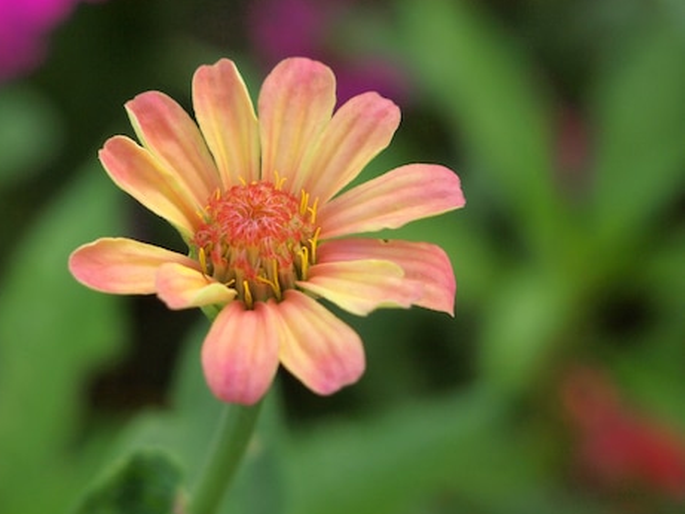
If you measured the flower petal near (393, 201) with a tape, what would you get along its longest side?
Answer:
approximately 1.8 cm
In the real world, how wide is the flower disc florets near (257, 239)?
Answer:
approximately 1.6 cm
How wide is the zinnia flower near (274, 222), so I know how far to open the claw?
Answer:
approximately 4.8 cm
